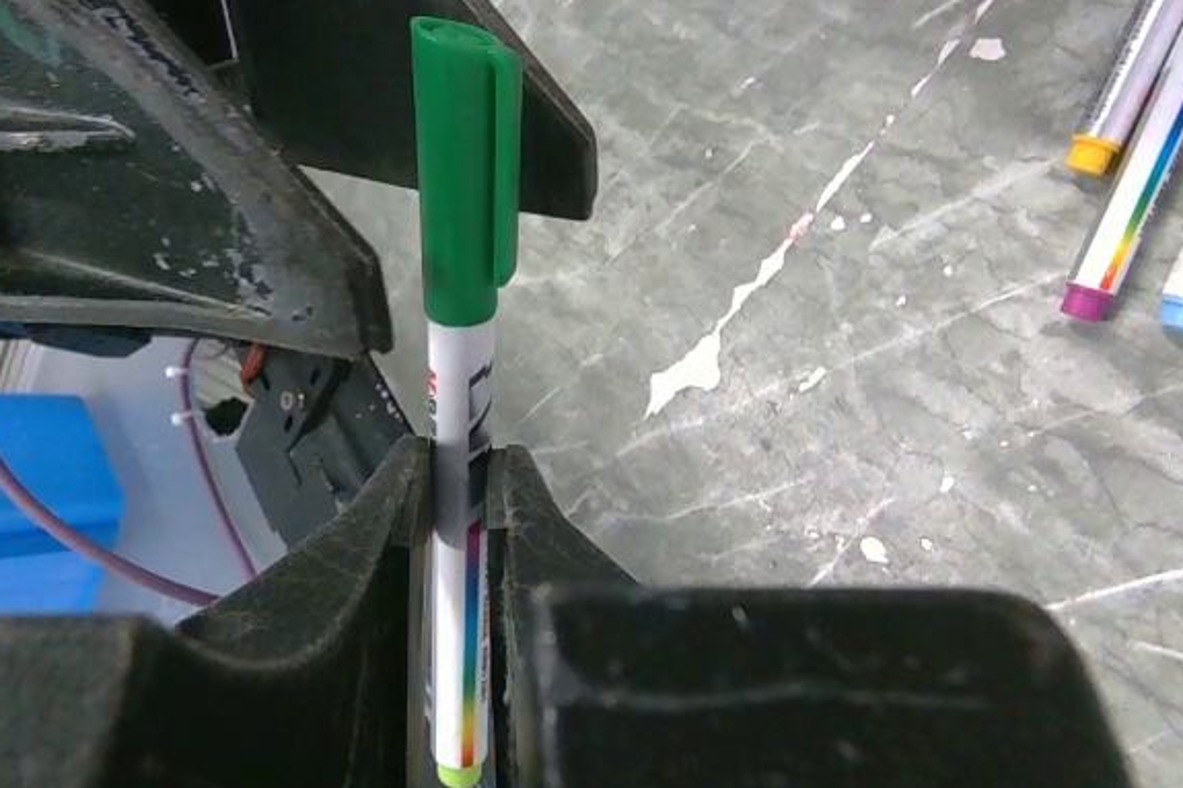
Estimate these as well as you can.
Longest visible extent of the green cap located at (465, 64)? ~41 mm
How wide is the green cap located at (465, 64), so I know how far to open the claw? ~14 mm
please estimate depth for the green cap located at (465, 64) ~113 mm
